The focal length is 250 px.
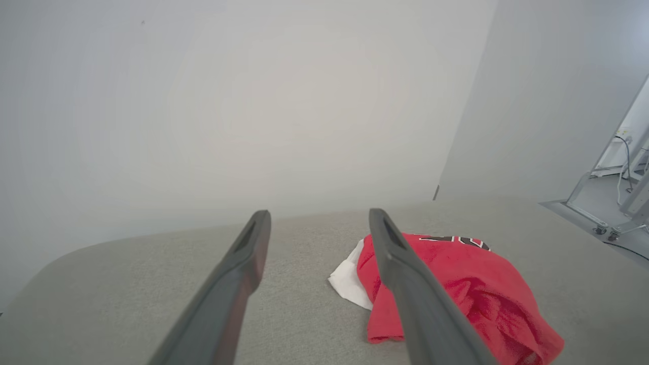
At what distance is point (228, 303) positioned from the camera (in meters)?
0.062

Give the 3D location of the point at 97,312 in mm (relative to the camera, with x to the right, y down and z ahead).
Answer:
(-292, 179, 308)

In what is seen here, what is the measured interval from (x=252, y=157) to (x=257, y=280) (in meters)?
0.542

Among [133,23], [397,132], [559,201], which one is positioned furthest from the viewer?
[559,201]

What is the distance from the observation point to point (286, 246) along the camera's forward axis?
0.423 metres

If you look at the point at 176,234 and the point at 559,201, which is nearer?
the point at 176,234

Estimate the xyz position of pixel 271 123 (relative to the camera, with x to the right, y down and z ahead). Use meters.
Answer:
(-0.118, -0.118, 0.571)

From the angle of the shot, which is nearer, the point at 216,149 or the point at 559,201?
the point at 216,149

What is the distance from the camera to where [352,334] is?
0.973 ft

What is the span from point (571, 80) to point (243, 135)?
3.683ft

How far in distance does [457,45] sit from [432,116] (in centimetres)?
18.1

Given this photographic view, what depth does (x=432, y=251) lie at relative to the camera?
1.083ft

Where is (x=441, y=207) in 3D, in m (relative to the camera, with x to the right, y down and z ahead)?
(0.269, 0.074, 0.563)

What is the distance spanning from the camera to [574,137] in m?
0.994

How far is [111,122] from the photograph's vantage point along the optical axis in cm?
47.5

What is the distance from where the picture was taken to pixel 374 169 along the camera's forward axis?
726 mm

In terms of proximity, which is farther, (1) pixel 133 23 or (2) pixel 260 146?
(2) pixel 260 146

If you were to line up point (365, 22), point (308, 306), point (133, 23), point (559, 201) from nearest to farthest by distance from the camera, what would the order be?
point (308, 306) < point (133, 23) < point (365, 22) < point (559, 201)

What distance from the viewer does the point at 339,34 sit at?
0.519m

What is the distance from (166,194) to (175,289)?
12.06 inches

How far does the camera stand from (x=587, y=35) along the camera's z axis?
0.763m

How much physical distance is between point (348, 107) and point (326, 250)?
353 millimetres

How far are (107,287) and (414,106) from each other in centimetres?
72.5
